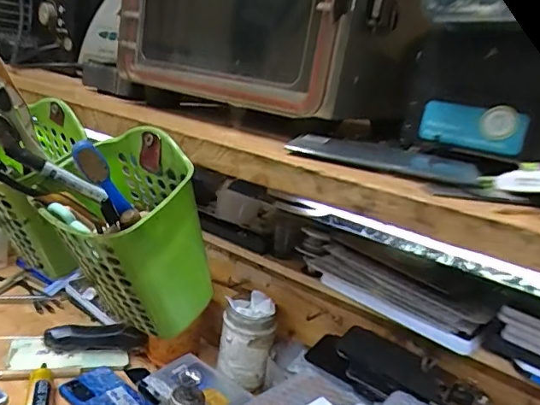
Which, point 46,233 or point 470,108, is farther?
point 46,233

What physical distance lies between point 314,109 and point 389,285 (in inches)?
10.57

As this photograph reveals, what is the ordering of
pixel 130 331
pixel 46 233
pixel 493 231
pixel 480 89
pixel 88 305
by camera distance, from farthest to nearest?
pixel 88 305, pixel 130 331, pixel 46 233, pixel 480 89, pixel 493 231

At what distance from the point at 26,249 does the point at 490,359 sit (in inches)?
17.38

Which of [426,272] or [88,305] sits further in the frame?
[88,305]

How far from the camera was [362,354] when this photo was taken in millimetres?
586

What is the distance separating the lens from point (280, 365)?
25.16 inches

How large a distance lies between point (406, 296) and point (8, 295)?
65.0 cm

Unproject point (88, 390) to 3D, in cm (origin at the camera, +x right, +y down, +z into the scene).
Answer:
(-23.4, 24.2, 61.9)

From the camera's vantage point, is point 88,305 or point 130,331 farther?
point 88,305

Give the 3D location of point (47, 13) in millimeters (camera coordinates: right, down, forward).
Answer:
(-283, -241, 608)

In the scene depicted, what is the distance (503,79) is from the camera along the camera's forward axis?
12.28 inches

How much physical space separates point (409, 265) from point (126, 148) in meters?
0.328

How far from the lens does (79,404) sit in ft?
1.940

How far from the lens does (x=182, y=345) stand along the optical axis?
72.3 centimetres

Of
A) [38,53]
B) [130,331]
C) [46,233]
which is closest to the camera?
[46,233]

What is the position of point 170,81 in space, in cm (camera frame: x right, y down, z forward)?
(-8.0, -9.7, 39.2)

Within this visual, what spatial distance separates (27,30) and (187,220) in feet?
1.786

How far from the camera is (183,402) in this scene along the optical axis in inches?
20.15

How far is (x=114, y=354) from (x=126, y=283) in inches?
17.37

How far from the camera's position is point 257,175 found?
28.9cm

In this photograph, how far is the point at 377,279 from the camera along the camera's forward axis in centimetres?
54.3

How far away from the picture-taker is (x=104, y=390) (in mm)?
626
